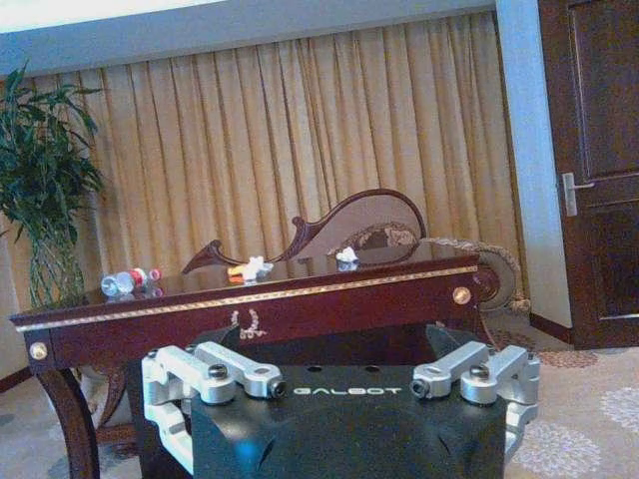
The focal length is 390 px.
Operator: How much distance separates the camera from point (210, 65)? Report lengths in cm. Roughly is fine. Digits only.
Robot: 306
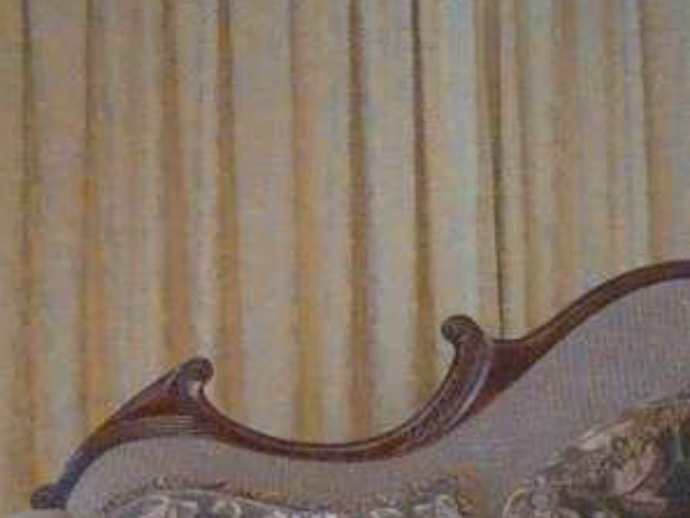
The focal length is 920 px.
Operator: How much distance separates the camera from point (80, 219)? Report lengths in cm. Roughly is fine. Digits only.
Robot: 241
